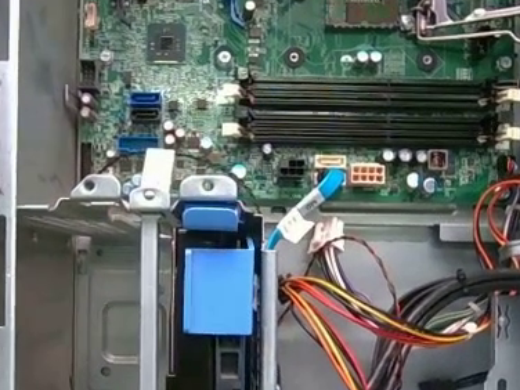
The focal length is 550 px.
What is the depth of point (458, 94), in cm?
30.1
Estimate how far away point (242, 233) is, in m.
0.17
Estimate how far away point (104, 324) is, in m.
0.32
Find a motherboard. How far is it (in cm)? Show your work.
Location: (266, 54)
Endpoints: (80, 67), (513, 67)
Size in the image = 513 - 80 = 433 px
Actual size: about 24.1 cm
Depth = focal length * actual size / size in the image = 550 * 24.1 / 433 = 30.6 cm
